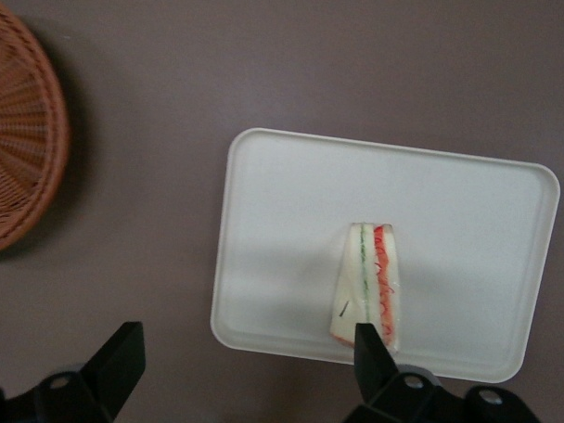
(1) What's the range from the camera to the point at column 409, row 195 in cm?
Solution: Approx. 42.1 centimeters.
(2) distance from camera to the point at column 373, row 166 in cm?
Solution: Approx. 41.9 centimeters.
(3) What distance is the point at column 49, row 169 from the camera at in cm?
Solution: Approx. 37.1 centimeters.
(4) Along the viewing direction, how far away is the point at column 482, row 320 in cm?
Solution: Approx. 43.3 centimeters.
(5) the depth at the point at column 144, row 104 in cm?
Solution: Approx. 41.7 centimeters.
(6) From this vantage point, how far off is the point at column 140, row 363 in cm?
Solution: Approx. 14.5 centimeters.
